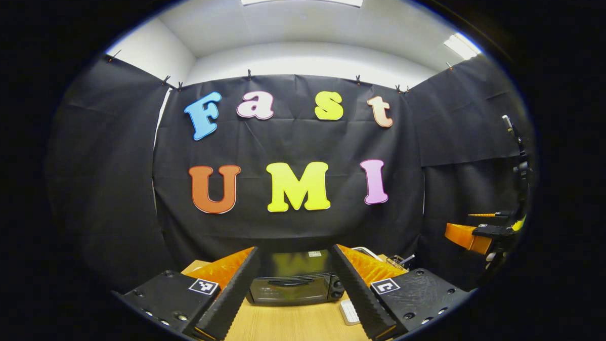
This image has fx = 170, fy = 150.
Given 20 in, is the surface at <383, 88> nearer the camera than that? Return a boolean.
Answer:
False
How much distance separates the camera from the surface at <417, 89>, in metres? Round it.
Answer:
Roughly 0.84 m
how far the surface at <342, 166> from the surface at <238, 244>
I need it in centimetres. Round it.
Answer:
Roughly 75 cm
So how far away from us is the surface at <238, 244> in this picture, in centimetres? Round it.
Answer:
Roughly 72 cm
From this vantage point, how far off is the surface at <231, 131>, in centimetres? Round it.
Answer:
Roughly 82 cm
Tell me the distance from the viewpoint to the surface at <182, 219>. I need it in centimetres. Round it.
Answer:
Roughly 68 cm
